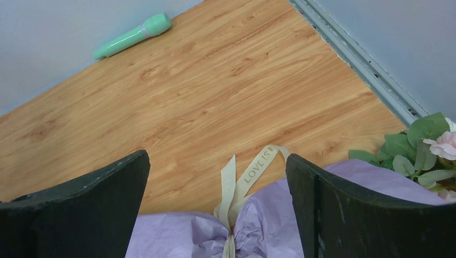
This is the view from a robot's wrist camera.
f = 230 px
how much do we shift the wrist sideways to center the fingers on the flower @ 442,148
right 0.214m

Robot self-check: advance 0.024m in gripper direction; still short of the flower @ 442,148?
yes

